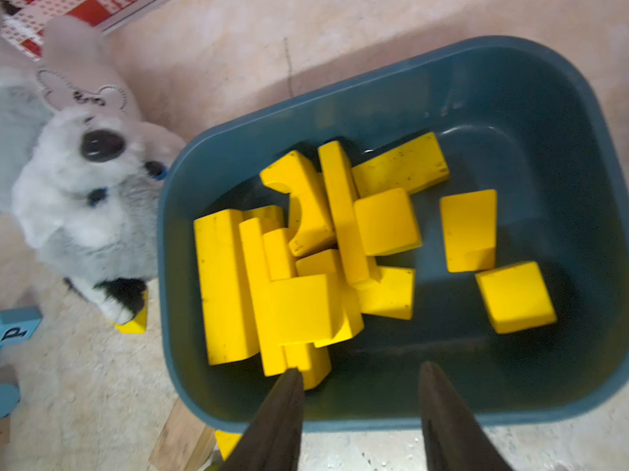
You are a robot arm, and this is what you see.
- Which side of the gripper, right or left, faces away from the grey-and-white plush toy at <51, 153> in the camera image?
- right
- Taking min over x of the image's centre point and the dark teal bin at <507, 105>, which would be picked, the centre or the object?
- the centre
